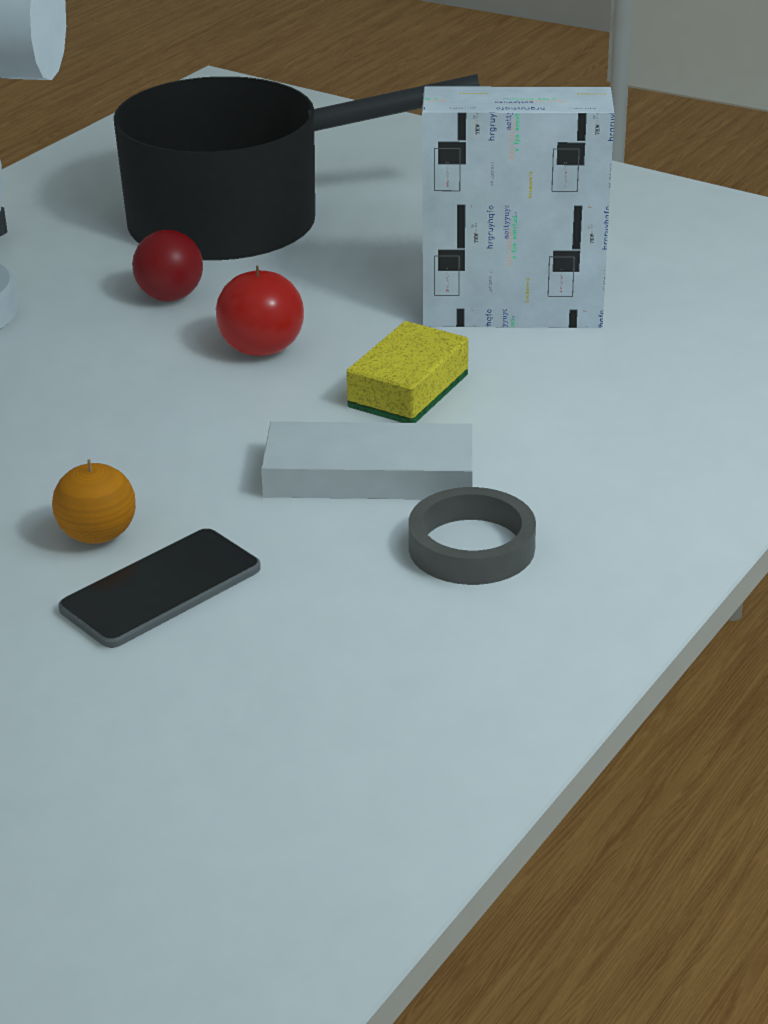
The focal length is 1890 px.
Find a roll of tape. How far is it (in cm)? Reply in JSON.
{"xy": [472, 560], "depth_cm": 140.0}
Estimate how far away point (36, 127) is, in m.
4.429
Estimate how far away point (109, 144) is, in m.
2.117
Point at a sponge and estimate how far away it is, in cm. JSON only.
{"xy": [407, 372], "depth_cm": 160.3}
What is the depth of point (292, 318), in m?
1.675
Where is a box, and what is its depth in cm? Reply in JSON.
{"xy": [366, 459], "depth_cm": 150.7}
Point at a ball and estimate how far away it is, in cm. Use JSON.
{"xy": [167, 265], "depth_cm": 175.5}
